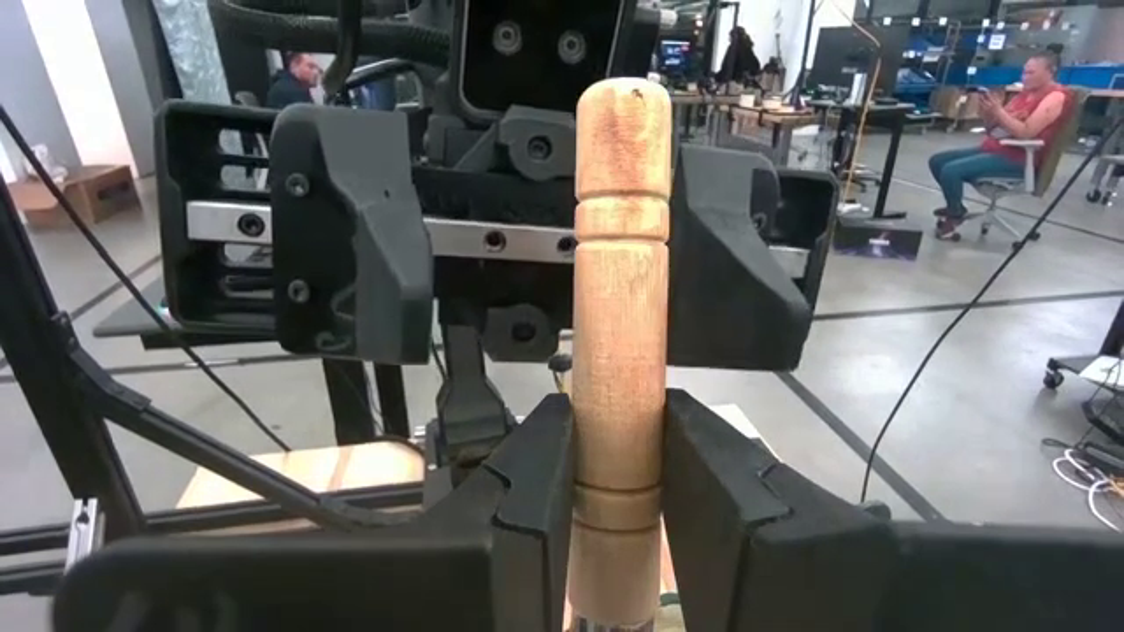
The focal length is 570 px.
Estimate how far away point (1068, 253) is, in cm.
412.5
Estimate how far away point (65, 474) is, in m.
0.526
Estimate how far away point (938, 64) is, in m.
5.585
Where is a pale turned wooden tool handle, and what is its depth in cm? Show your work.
Location: (626, 104)
Opposite edges: (574, 353), (665, 355)
Apparent size = sqrt((665 - 574)**2 + (355 - 353)**2) = 91 px
Real size ~ 1.6 cm
Distance from the camera = focal length * real size / apparent size = 570 * 1.6 / 91 = 10.0 cm
